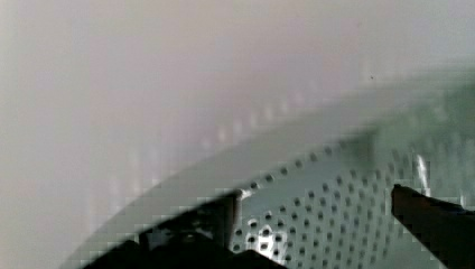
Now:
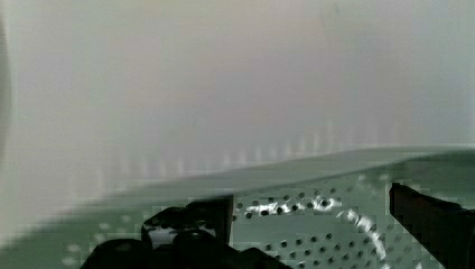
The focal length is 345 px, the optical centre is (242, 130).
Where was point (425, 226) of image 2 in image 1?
on the gripper
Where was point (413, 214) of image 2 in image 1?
on the gripper
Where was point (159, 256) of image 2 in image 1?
on the gripper
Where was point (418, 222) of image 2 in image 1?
on the gripper
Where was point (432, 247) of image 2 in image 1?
on the gripper
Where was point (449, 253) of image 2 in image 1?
on the gripper
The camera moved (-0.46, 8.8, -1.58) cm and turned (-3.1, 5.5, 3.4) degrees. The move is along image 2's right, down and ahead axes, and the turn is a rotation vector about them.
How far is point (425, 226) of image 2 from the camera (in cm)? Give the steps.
Match in image 1: it moves with the camera, so can't triangulate
Estimated depth ≈ 14.3 cm
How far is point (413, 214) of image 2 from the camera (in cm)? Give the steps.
Match in image 1: it moves with the camera, so can't triangulate
Estimated depth ≈ 15.2 cm
